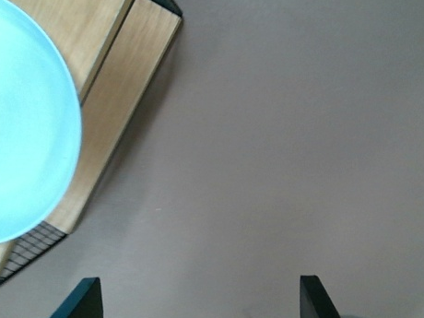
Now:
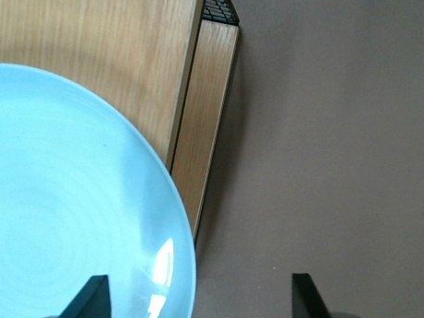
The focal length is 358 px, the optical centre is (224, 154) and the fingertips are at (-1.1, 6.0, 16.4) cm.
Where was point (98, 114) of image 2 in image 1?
[42, 44]
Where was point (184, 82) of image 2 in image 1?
[108, 42]
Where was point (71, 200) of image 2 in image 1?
[9, 97]
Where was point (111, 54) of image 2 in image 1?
[63, 8]
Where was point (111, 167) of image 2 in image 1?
[41, 82]
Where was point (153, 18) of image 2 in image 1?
out of view
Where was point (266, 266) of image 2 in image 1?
[154, 206]
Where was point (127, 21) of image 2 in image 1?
out of view
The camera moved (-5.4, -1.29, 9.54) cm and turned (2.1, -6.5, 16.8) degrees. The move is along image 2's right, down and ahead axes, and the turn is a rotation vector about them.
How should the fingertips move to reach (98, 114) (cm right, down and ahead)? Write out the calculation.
Match in image 1: (42, 44)
Lens distortion: small
Without the rotation = (42, 44) rotated by (-2.1, 6.5, -16.8) degrees = (71, 111)
Shift in x = 71 − 98 = -27 px
Pixels from centre = 71 − 224 = -153 px
Depth = (focal length × move right − pixels from centre × move ahead) ÷ shift = (358 × (-5.4) − (-153) × 9.54) ÷ (-27) = (-1933.2 − (-1459.62)) ÷ (-27) = -473.58 ÷ (-27) = 17.5 cm
Right of the camera = (x − centre x) × depth ÷ focal length = (98 − 224) × 17.5 ÷ 358 = -6.2 cm
Down from the camera = (y − centre y) × depth ÷ focal length = (114 − 154) × 17.5 ÷ 358 = -2.0 cm
Offset = (right, down, depth) − fingertips = (-6.2, -2.0, 17.5) − (-1.1, 6.0, 16.4) = (-5.1, -8.0, 1.1) cm
Between the fingers? no
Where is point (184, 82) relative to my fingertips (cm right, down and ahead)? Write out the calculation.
Match in image 1: (108, 42)
Lens distortion: small
Without the rotation = (108, 42) rotated by (-2.1, 6.5, -16.8) degrees = (128, 90)
Shift in x = 128 − 184 = -56 px
Pixels from centre = 128 − 224 = -96 px
Depth = (focal length × move right − pixels from centre × move ahead) ÷ shift = (358 × (-5.4) − (-96) × 9.54) ÷ (-56) = (-1933.2 − (-915.84)) ÷ (-56) = -1017.36 ÷ (-56) = 18.2 cm
Right of the camera = (x − centre x) × depth ÷ focal length = (184 − 224) × 18.2 ÷ 358 = -2.0 cm
Down from the camera = (y − centre y) × depth ÷ focal length = (82 − 154) × 18.2 ÷ 358 = -3.7 cm
Offset = (right, down, depth) − fingertips = (-2.0, -3.7, 18.2) − (-1.1, 6.0, 16.4) = (-0.9, -9.7, 1.8) cm
Between the fingers? no
